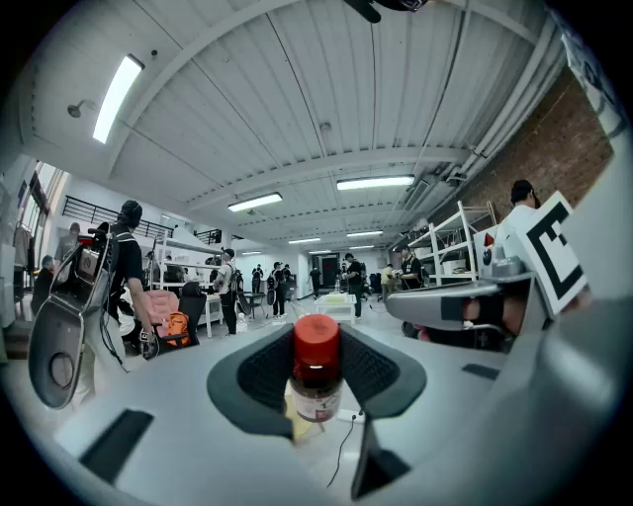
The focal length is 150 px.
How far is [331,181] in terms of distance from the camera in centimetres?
267.3

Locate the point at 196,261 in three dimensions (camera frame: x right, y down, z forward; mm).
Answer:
(-5095, 379, 5326)

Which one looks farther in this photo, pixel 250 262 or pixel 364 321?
pixel 250 262

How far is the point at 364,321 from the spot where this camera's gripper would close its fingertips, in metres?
3.656

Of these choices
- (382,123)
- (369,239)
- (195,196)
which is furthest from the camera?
(369,239)

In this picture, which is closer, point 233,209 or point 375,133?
point 375,133

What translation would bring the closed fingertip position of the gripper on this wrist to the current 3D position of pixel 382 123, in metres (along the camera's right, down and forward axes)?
(0.796, -1.645, 1.289)

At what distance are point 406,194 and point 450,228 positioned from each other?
4.533 feet

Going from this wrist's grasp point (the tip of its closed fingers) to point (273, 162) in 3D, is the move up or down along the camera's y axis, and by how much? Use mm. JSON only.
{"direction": "up", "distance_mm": 1456}

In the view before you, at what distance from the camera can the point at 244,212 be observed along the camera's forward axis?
12.146ft

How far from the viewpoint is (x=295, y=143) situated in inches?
68.83

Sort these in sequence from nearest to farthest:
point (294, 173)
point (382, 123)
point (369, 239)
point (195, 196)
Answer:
point (382, 123) < point (294, 173) < point (195, 196) < point (369, 239)

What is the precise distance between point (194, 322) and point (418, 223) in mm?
4320

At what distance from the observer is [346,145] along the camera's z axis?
5.956 ft

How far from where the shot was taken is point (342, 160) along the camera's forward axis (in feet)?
6.390

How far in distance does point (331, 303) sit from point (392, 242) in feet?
14.047

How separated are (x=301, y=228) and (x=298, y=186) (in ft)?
7.710

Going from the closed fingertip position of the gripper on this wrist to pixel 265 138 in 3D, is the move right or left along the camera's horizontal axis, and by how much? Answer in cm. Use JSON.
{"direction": "left", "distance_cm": 67.1}

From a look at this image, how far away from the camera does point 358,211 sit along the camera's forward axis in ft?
12.432

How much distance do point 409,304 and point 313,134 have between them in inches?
85.62

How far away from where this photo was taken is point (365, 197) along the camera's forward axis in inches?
128.80

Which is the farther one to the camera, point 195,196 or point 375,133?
point 195,196

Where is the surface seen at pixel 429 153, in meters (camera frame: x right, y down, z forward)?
(1.636, -1.434, 1.614)

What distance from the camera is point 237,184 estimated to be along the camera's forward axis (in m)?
2.404

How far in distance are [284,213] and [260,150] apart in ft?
7.373

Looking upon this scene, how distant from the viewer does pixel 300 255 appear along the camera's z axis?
17.530ft

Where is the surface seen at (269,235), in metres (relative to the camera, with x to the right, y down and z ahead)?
(-1.704, -0.610, 5.245)
